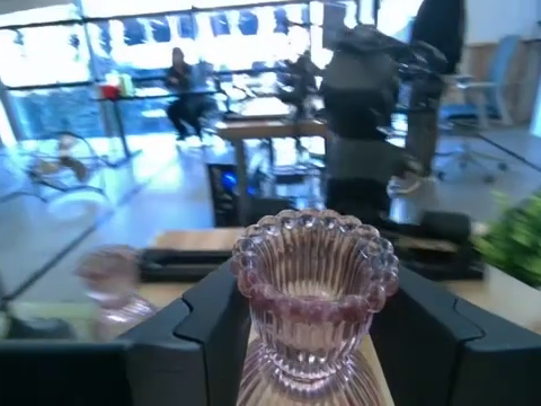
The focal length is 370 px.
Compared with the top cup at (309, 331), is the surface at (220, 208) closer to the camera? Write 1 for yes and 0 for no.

0

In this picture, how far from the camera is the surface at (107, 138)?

451.0 cm.

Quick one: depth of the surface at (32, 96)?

432.2 cm.

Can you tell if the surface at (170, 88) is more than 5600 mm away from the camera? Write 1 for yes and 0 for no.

0

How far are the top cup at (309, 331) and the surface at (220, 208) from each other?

249.1 cm.

